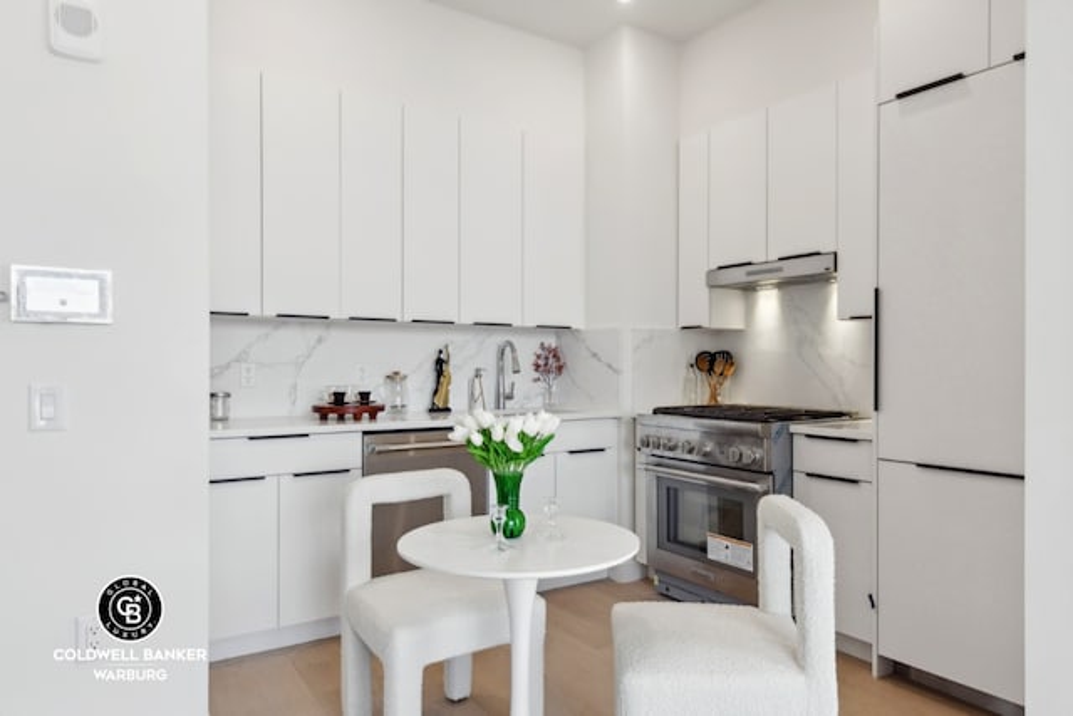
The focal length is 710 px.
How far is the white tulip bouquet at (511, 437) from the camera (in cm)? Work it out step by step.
Endpoints: (449, 434), (555, 436)
Real size ≈ 29.5 cm
Size in the image = √((555 − 449)² + (436 − 434)²) = 106 px
Depth = focal length × real size / size in the image = 710 × 29.5 / 106 = 197.6 cm
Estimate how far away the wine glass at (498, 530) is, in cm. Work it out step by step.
Endpoints: (498, 504), (499, 551)
Real size ≈ 13.0 cm
Size in the image = √((499 − 498)² + (551 − 504)²) = 47 px
Depth = focal length × real size / size in the image = 710 × 13.0 / 47 = 196.4 cm
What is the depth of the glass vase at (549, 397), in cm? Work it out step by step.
Endpoints: (547, 378), (547, 411)
Real size ≈ 20.0 cm
Size in the image = 411 − 378 = 33 px
Depth = focal length × real size / size in the image = 710 × 20.0 / 33 = 430.3 cm
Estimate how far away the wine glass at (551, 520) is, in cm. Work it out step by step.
Endpoints: (550, 496), (553, 539)
Real size ≈ 12.7 cm
Size in the image = √((553 − 550)² + (539 − 496)²) = 43 px
Depth = focal length × real size / size in the image = 710 × 12.7 / 43 = 209.7 cm
